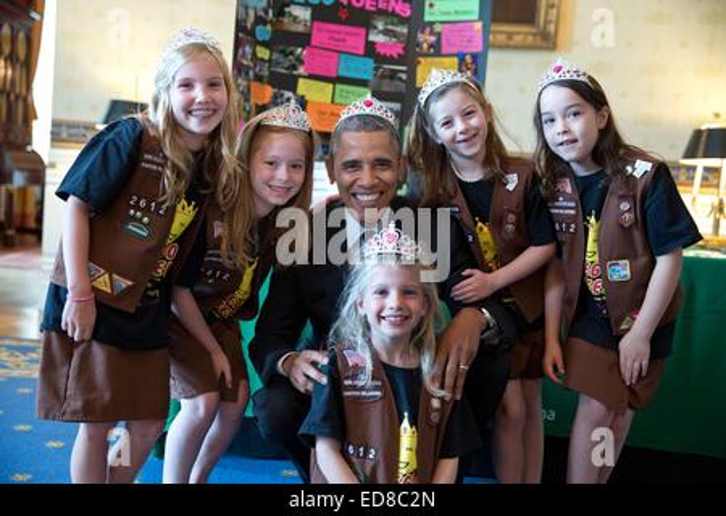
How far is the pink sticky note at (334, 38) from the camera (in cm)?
335.2
